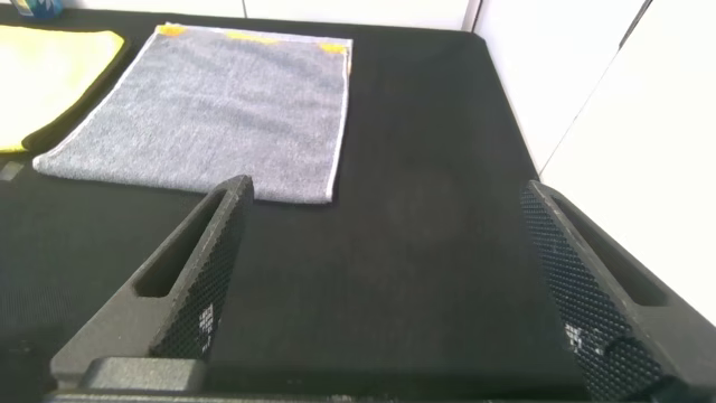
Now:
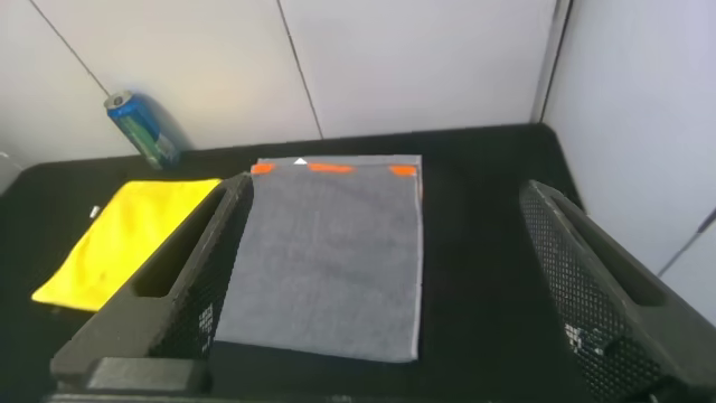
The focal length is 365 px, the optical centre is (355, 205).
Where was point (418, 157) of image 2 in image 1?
[349, 41]
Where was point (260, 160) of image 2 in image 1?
[168, 24]
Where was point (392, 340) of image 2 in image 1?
[304, 182]
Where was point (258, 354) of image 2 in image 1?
[139, 193]
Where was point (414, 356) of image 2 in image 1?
[329, 197]
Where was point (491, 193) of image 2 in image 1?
[420, 76]
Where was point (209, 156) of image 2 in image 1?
[102, 15]
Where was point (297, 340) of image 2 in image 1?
[190, 179]
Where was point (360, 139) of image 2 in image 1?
[289, 21]
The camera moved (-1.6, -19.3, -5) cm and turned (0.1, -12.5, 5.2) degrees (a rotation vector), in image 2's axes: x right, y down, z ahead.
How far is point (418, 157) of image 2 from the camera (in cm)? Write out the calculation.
In image 1: (349, 41)
Lens distortion: small
Without the rotation = (349, 41) rotated by (-0.1, 12.5, -5.2) degrees = (414, 37)
Disparity in y = 37 − 157 = -120 px
Pixels from centre = 37 − 205 = -168 px
Depth = (focal length × move down − pixels from centre × move ahead) / disparity = (365 × (-19.3) − (-168) × (-5)) / (-120) = (-7044.5 − 840) / (-120) = -7884.5 / (-120) = 65.7 cm
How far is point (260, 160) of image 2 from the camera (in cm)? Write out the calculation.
In image 1: (168, 24)
Lens distortion: small
Without the rotation = (168, 24) rotated by (-0.1, 12.5, -5.2) degrees = (246, 53)
Disparity in y = 53 − 160 = -107 px
Pixels from centre = 53 − 205 = -152 px
Depth = (focal length × move down − pixels from centre × move ahead) / disparity = (365 × (-19.3) − (-152) × (-5)) / (-107) = (-7044.5 − 760) / (-107) = -7804.5 / (-107) = 72.9 cm
